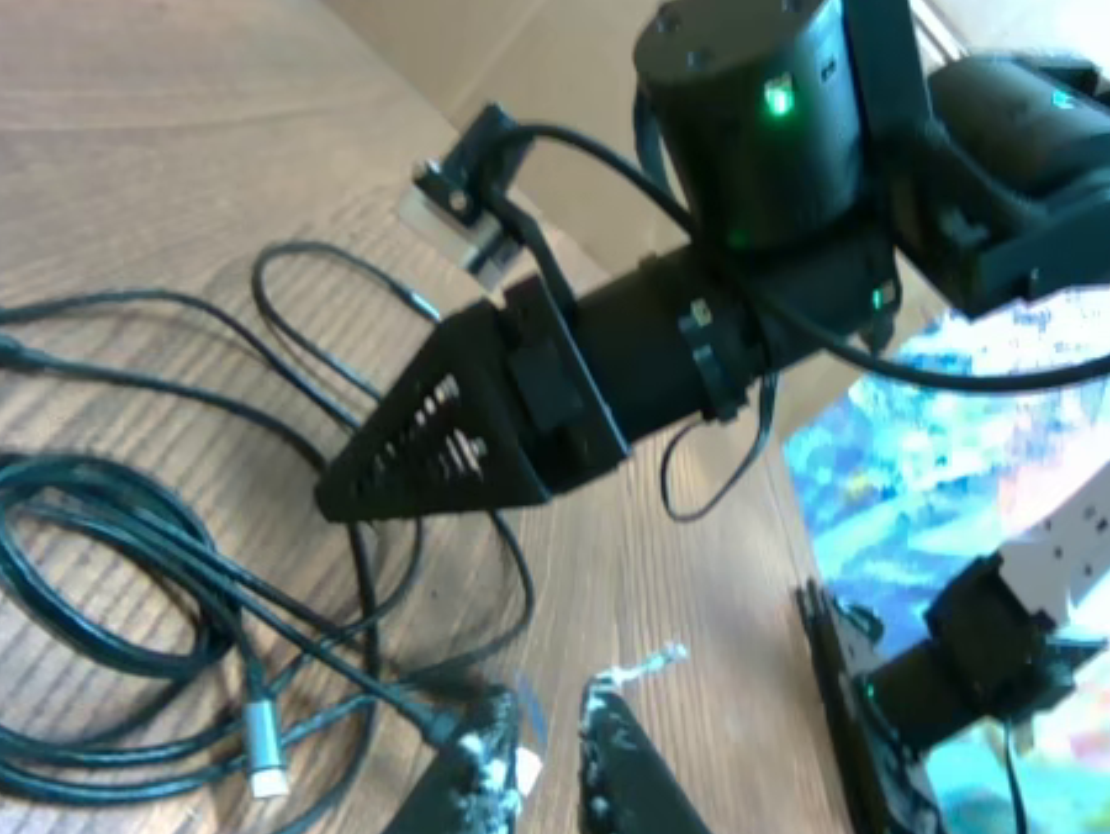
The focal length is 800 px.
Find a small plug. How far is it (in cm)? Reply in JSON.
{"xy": [265, 753], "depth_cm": 23.4}
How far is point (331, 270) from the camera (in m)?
0.484
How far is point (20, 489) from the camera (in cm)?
23.2
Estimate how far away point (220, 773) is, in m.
0.230
